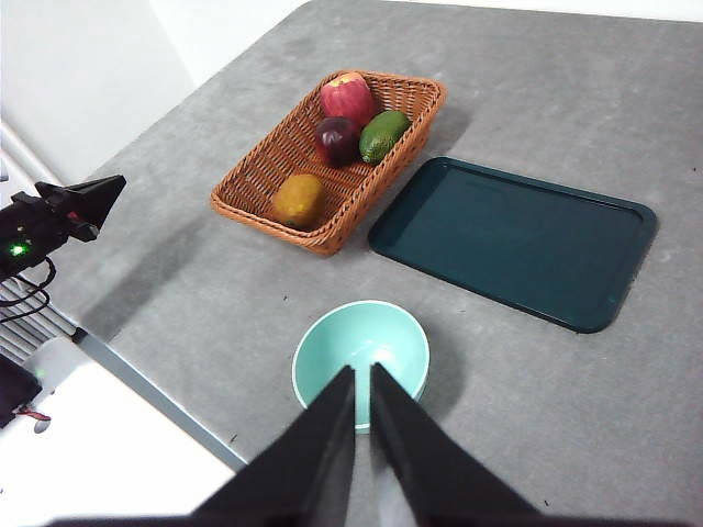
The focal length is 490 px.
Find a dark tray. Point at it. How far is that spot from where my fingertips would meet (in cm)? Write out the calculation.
Where the fingertips would meet: pixel (364, 380), depth: about 12.3 cm
Dark tray: pixel (555, 251), depth: about 49.6 cm
Ahead = object depth - fingertip depth = 49.6 - 12.3 = 37.3 cm
Right of the fingertips: about 19.3 cm
Down from the fingertips: about -4.0 cm
Total distance = sqrt(ahead^2 + right^2 + down^2) = sqrt(37.3^2 + 19.3^2 + (-4.0)^2) = 42.2 cm
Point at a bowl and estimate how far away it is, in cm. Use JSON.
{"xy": [363, 334], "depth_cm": 46.9}
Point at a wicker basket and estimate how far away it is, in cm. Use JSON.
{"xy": [240, 198], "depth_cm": 61.7}
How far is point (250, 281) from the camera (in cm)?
57.7
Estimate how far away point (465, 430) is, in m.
0.414
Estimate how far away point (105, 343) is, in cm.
57.2
